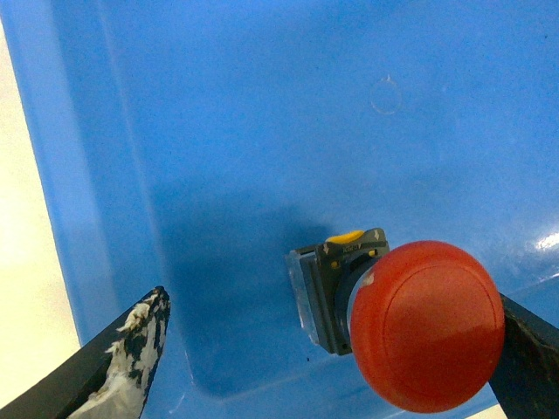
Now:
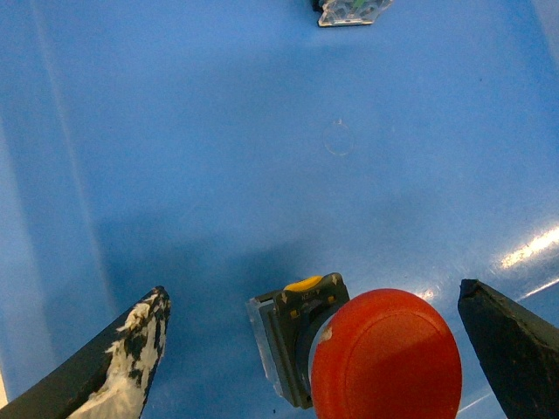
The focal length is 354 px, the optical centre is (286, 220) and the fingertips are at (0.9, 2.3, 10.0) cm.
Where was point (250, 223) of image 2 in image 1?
[294, 180]
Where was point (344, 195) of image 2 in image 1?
[388, 155]
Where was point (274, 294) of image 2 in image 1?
[316, 246]
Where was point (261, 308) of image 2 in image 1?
[302, 259]
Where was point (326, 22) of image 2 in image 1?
out of view
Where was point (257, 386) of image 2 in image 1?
[292, 335]
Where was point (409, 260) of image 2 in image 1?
[450, 225]
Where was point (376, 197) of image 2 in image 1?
[421, 159]
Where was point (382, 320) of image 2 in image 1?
[425, 270]
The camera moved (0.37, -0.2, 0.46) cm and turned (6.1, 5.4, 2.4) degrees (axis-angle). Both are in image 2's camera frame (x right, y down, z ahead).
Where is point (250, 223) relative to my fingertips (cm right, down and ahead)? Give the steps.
In image 1: (294, 180)
Lens distortion: small
Without the rotation = (294, 180) rotated by (-6.1, -5.4, -2.4) degrees = (260, 218)
Disparity in x = 260 − 250 = 10 px
Pixels from centre = 260 − 286 = -26 px
Depth = (focal length × move right − pixels from centre × move ahead) ÷ disparity = (354 × 0.37 − (-26) × 0.46) ÷ 10 = (130.98 − (-11.96)) ÷ 10 = 142.94 ÷ 10 = 14.3 cm
Right of the camera = (x − centre x) × depth ÷ focal length = (250 − 286) × 14.3 ÷ 354 = -1.5 cm
Down from the camera = (y − centre y) × depth ÷ focal length = (223 − 220) × 14.3 ÷ 354 = 0.1 cm
Offset = (right, down, depth) − fingertips = (-1.5, 0.1, 14.3) − (0.9, 2.3, 10.0) = (-2.4, -2.2, 4.3) cm
If I closed now, would that point be between the fingertips? no
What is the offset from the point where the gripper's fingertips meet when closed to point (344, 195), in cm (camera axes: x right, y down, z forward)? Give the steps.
In image 1: (388, 155)
Lens distortion: small
Without the rotation = (388, 155) rotated by (-6.1, -5.4, -2.4) degrees = (350, 191)
Disparity in x = 350 − 344 = 6 px, too small to triangulate
Depth ≈ 16.4 cm
Right of the camera = (x − centre x) × depth ÷ focal length = (344 − 286) × 16.4 ÷ 354 = 2.7 cm
Down from the camera = (y − centre y) × depth ÷ focal length = (195 − 220) × 16.4 ÷ 354 = -1.2 cm
Offset = (right, down, depth) − fingertips = (2.7, -1.2, 16.4) − (0.9, 2.3, 10.0) = (1.8, -3.5, 6.4) cm
If I closed now, would that point be between the fingertips? no
